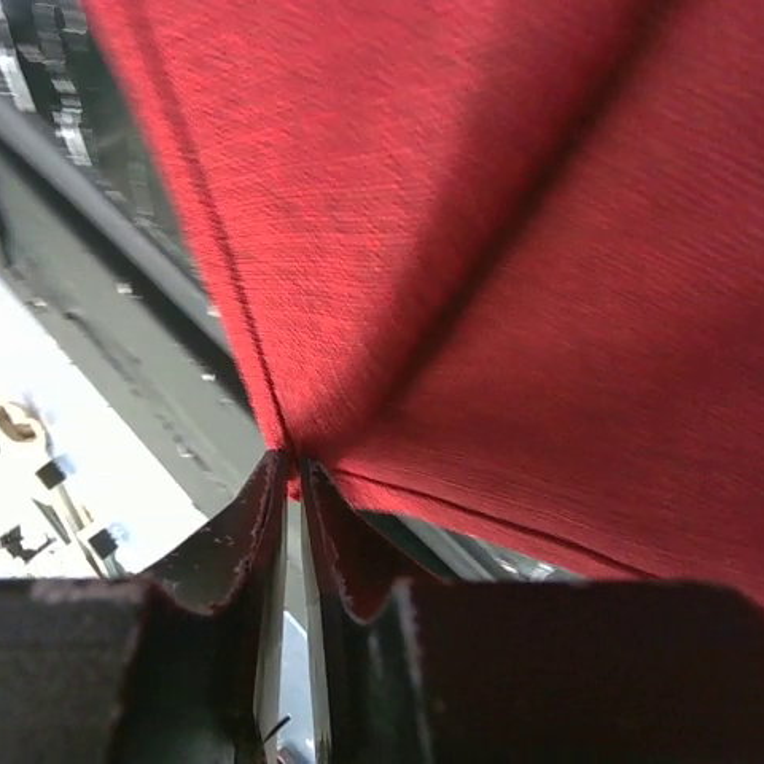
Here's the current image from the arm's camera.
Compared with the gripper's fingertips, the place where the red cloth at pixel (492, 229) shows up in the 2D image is higher.
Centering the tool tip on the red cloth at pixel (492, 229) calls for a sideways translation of 31 millimeters right.
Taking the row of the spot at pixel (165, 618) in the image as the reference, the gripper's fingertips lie above it.
